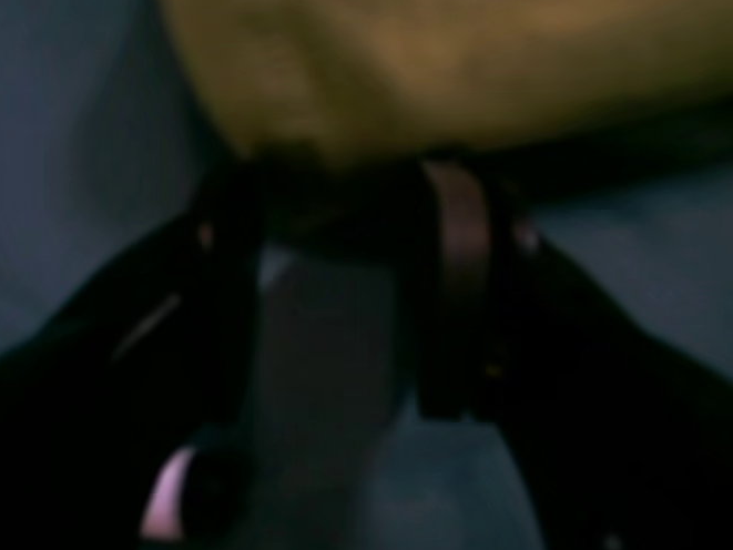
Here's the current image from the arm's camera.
The real-world distance between the surface at (357,4) and the surface at (335,526) is approximately 3.9 in.
The distance between the lens and the surface at (357,4) is 3.9 in.
Measured from the camera, the surface at (683,222) is 4.4 in away.
The distance between the lens and the surface at (335,526) is 4.9 in.
Comparing the surface at (8,95) and the surface at (706,317), the smaller distance from the camera belongs to the surface at (706,317).
From the look of it, the surface at (322,313) is 4.9 in from the camera.
